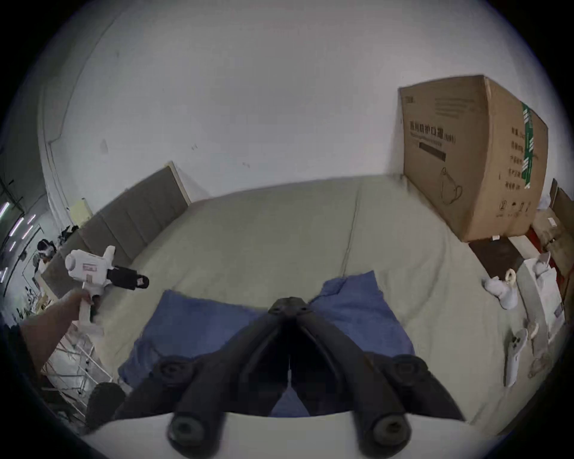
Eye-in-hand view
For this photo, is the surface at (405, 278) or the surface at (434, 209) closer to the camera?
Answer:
the surface at (405, 278)
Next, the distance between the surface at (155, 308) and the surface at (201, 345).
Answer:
260 mm
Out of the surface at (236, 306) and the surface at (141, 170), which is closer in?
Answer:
the surface at (236, 306)
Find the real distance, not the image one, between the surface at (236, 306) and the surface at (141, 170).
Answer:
1608 mm
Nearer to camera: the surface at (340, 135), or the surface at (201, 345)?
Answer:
the surface at (201, 345)
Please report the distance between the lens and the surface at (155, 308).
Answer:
405 mm
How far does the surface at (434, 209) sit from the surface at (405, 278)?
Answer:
387 mm
